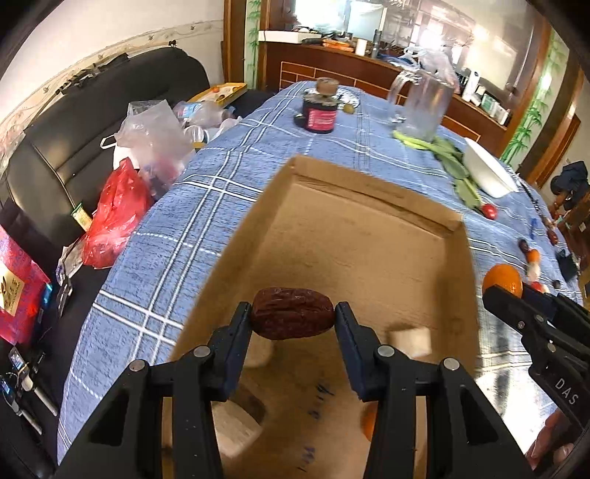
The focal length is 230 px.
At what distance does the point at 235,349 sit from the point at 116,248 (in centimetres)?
53.8

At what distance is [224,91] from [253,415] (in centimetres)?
117.9

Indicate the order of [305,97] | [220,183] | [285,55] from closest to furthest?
[220,183]
[305,97]
[285,55]

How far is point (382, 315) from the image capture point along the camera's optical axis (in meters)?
0.172

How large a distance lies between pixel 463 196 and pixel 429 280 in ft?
0.655

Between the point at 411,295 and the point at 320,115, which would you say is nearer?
the point at 411,295

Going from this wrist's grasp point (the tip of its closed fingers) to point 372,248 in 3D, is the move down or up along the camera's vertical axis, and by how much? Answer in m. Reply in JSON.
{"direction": "up", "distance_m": 0.034}

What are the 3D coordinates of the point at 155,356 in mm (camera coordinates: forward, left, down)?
(132, 103, 81)

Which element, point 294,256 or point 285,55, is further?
point 285,55

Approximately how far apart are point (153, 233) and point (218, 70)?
137.6 cm

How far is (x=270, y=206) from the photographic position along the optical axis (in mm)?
203

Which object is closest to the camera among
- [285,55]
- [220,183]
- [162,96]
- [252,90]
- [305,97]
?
[220,183]

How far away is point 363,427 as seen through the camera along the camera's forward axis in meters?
0.114

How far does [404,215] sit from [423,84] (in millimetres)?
266

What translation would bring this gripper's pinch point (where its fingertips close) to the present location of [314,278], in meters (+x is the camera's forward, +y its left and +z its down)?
(0.056, -0.017, -0.010)

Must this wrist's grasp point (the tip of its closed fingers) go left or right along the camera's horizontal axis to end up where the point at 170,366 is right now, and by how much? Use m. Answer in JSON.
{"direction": "left", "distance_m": 0.048}

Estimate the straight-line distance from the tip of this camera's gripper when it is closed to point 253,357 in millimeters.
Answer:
54

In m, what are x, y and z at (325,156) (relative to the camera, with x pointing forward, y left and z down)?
(0.283, -0.042, -0.122)

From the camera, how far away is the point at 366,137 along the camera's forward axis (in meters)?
0.338

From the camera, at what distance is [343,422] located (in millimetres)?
122

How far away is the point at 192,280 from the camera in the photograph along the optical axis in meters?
0.173

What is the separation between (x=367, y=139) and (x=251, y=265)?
29.0 cm

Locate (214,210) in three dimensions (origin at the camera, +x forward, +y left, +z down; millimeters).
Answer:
(213, 79, -37)

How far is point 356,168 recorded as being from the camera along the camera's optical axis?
0.917 ft

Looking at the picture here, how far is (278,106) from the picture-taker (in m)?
0.358

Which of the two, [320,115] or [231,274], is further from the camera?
[320,115]

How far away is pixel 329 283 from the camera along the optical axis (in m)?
0.185
